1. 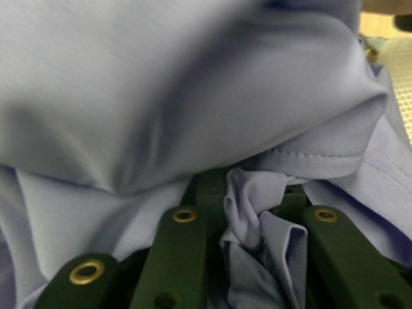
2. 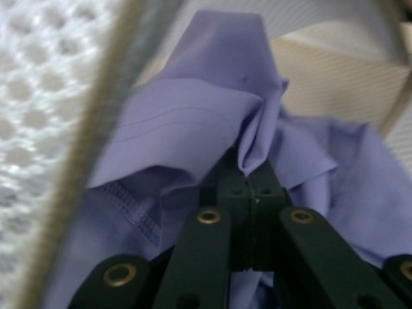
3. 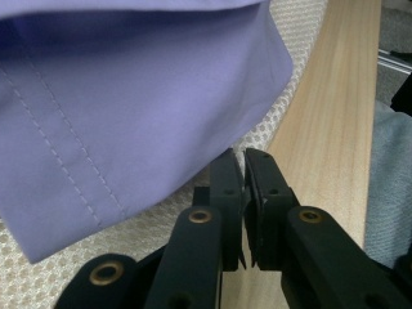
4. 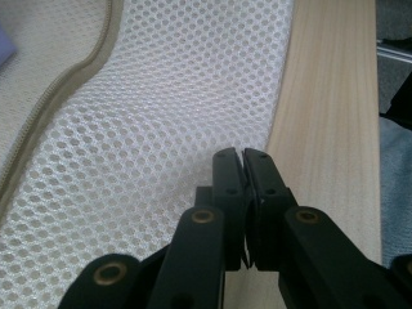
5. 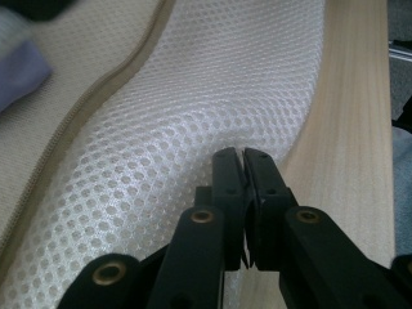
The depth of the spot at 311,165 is 143 millimetres.
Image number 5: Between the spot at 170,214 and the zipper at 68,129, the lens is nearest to the spot at 170,214.
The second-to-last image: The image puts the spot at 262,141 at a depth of 132 millimetres.
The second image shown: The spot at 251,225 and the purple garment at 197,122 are 43 millimetres apart.
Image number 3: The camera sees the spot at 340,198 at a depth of 141 millimetres.
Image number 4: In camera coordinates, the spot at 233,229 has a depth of 79 millimetres.
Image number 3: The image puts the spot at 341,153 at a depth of 152 millimetres.
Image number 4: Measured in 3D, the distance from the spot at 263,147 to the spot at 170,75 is 64 millimetres.
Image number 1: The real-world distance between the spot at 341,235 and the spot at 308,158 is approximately 30 millimetres.
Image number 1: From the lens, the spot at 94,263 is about 62 millimetres away.
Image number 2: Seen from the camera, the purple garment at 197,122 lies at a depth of 103 millimetres.
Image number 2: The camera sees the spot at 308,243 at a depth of 60 millimetres.
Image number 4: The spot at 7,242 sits 100 millimetres from the camera.
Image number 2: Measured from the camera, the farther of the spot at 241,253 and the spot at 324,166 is the spot at 324,166.
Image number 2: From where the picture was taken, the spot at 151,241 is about 121 millimetres away.
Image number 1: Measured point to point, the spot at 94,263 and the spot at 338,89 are 76 millimetres apart.
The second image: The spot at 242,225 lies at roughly 80 millimetres from the camera.
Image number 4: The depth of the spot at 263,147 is 131 millimetres.
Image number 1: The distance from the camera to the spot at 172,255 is 60 millimetres.
